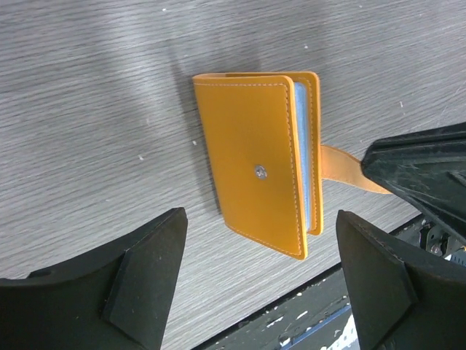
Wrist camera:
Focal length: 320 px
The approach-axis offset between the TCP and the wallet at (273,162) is 0.03 m.
